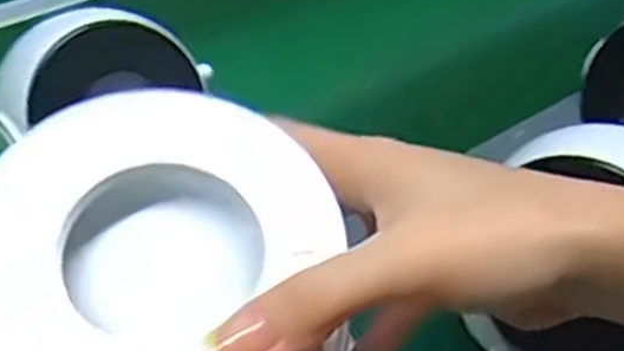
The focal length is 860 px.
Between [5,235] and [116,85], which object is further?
[116,85]

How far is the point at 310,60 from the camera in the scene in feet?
5.631

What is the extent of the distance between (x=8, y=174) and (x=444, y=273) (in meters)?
0.103

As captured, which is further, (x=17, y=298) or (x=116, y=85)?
(x=116, y=85)

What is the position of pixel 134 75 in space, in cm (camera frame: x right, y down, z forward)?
(-9.4, -5.4, 49.0)

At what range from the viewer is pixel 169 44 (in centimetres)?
50.1

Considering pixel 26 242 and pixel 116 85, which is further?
pixel 116 85

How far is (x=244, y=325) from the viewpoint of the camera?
19.8 cm

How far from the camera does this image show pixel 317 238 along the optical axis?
218mm

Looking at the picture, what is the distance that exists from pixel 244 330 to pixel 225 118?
0.190 feet

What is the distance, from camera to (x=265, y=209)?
22.1 centimetres

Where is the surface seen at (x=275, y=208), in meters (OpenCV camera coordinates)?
(-0.009, 0.008, 0.221)

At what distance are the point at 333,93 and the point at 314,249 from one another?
151.2 cm

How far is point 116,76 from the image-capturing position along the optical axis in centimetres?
48.6

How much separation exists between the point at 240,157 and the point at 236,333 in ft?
0.159

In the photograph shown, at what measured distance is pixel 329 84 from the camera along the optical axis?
5.654 ft

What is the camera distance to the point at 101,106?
8.70 inches

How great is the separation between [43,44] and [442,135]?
139.2 centimetres

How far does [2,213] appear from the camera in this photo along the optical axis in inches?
8.30

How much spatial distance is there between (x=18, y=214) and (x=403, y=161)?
0.314 ft

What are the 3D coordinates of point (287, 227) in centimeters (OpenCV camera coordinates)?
(-0.6, 1.3, 21.9)
